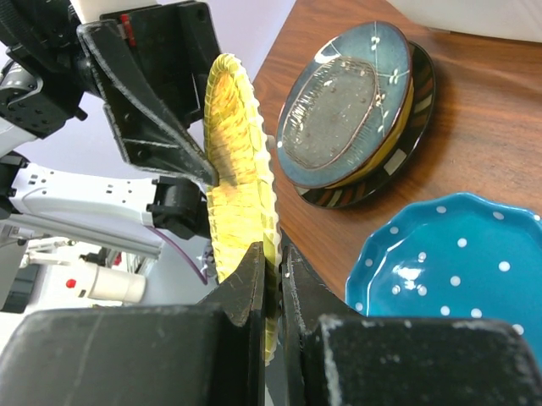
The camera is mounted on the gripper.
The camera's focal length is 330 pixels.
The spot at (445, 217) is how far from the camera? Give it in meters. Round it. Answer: 0.29 m
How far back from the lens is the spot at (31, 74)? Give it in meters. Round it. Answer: 0.28 m
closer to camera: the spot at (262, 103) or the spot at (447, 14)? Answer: the spot at (447, 14)
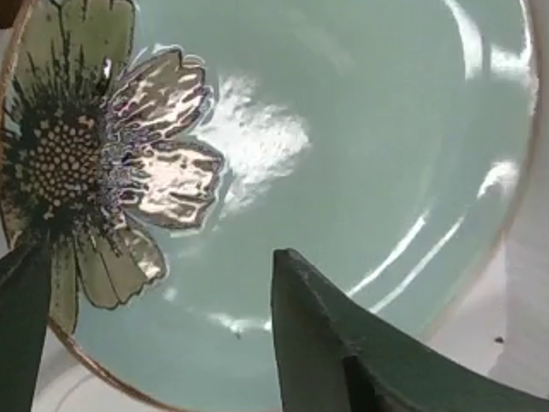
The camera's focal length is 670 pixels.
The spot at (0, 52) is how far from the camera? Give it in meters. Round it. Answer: 0.20 m
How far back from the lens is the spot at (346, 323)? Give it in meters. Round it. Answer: 0.10 m
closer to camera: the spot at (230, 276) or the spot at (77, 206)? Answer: the spot at (77, 206)
